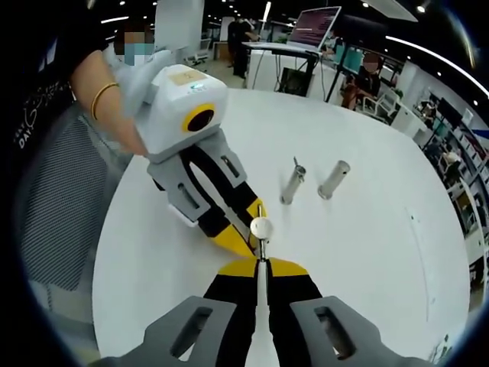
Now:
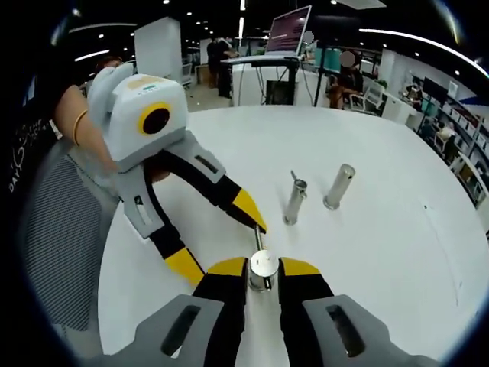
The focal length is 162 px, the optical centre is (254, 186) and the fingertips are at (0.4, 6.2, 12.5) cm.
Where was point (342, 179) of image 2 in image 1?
[337, 173]
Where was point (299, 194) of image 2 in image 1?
[297, 178]
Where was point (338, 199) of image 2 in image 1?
[332, 191]
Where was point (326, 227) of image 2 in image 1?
[317, 214]
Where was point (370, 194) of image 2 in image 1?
[362, 192]
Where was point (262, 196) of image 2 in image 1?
[264, 177]
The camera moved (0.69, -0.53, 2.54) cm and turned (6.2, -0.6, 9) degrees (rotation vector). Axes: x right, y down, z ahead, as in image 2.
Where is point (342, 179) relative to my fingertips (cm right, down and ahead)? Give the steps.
Same point in image 1: (337, 173)
Lens distortion: too large to triangulate
Depth ≈ 17.0 cm
Right of the camera ≈ 10.3 cm
Down from the camera ≈ -0.9 cm
From the fingertips = (right, down, depth) − fingertips = (10.3, -0.9, 17.0) − (0.4, 6.2, 12.5) = (9.9, -7.1, 4.5) cm
Between the fingers? no
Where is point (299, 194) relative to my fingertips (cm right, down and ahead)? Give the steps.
Same point in image 1: (297, 178)
Lens distortion: small
Without the rotation = (297, 178) rotated by (-6.2, 0.6, -9) degrees = (298, 189)
Shift in y = 189 − 194 = -5 px, too small to triangulate
Depth ≈ 15.0 cm
Right of the camera = (x − centre x) × depth / focal length = (299 − 254) × 15.0 / 162 = 4.2 cm
Down from the camera = (y − centre y) × depth / focal length = (194 − 186) × 15.0 / 162 = 0.7 cm
From the fingertips = (right, down, depth) − fingertips = (4.2, 0.7, 15.0) − (0.4, 6.2, 12.5) = (3.8, -5.5, 2.5) cm
Between the fingers? no
